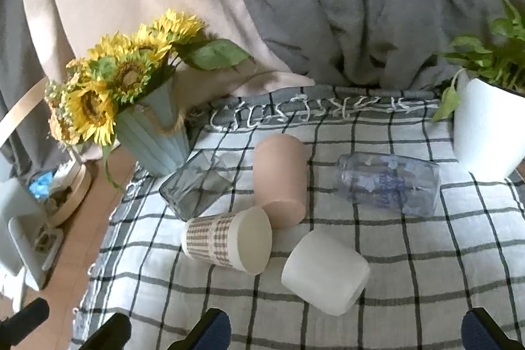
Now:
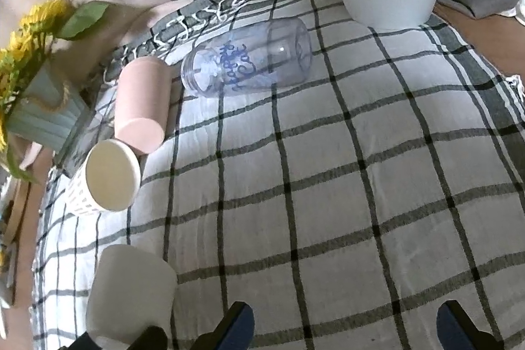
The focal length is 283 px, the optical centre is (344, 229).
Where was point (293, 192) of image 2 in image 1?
[421, 304]
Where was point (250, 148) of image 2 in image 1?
[387, 260]
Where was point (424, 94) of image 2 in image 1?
[507, 246]
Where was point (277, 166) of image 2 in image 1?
[409, 281]
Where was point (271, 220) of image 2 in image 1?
[404, 320]
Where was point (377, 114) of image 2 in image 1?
[478, 257]
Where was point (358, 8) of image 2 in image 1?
[467, 156]
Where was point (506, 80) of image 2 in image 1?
out of view
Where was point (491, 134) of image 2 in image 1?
out of view
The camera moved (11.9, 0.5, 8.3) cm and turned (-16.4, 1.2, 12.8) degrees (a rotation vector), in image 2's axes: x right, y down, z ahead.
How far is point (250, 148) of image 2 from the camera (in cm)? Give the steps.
Same point in image 1: (387, 260)
Lens distortion: too large to triangulate
Depth ~ 22.7 cm
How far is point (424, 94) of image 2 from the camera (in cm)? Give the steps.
Same point in image 1: (507, 246)
Lens distortion: too large to triangulate
Depth ~ 22.1 cm
